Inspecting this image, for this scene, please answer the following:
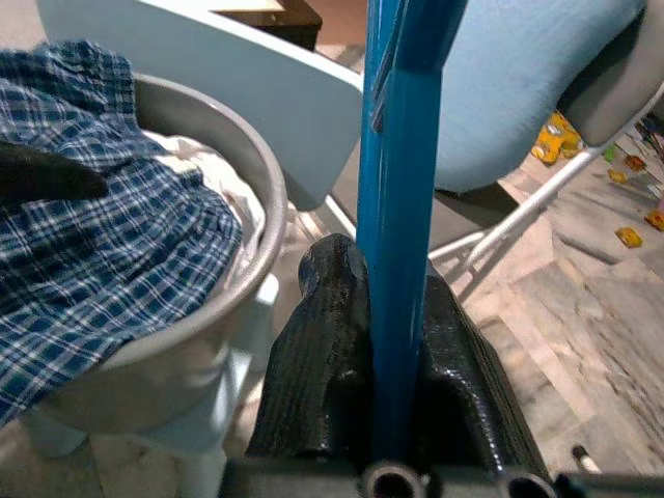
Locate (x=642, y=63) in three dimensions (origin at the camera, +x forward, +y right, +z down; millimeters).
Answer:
(569, 418, -244)

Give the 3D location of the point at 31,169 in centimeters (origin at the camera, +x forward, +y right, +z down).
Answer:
(23.1, -16.4, -4.1)

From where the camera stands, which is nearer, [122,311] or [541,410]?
[122,311]

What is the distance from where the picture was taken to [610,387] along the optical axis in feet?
3.487

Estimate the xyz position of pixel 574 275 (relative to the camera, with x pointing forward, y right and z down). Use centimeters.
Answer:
(127.1, 73.0, 9.1)

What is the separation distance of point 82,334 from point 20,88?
21.3 cm

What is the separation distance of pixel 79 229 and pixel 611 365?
1261mm

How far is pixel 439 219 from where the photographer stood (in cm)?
68.4

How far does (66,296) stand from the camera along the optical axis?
0.902 ft

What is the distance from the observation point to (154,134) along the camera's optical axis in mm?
434

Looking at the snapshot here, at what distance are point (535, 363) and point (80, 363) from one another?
3.472 feet

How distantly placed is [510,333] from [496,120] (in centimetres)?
65.1

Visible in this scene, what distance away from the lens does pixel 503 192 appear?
0.770 metres

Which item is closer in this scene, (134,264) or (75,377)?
(75,377)

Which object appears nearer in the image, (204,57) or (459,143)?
(204,57)

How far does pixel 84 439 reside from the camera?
2.417ft

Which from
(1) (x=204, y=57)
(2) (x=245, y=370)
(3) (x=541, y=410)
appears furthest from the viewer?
(3) (x=541, y=410)

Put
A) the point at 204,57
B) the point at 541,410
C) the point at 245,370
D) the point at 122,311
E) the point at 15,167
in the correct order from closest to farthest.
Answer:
the point at 15,167, the point at 122,311, the point at 204,57, the point at 245,370, the point at 541,410

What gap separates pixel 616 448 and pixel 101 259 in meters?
1.151

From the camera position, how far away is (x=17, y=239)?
10.66 inches

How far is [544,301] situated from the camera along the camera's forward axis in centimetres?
117.5

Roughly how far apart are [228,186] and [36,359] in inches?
8.59

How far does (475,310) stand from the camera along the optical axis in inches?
43.15
